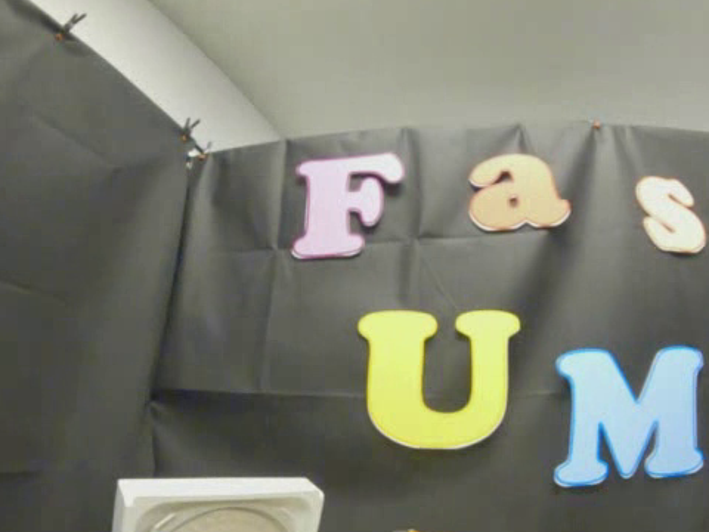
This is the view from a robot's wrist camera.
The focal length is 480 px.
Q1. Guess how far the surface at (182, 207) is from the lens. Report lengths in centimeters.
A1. approximately 147.2 cm

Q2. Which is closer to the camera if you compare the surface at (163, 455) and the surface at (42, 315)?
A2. the surface at (42, 315)

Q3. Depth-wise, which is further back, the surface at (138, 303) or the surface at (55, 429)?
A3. the surface at (138, 303)

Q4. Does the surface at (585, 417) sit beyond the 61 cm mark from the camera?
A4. yes

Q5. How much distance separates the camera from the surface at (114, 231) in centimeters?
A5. approximately 113.8 cm

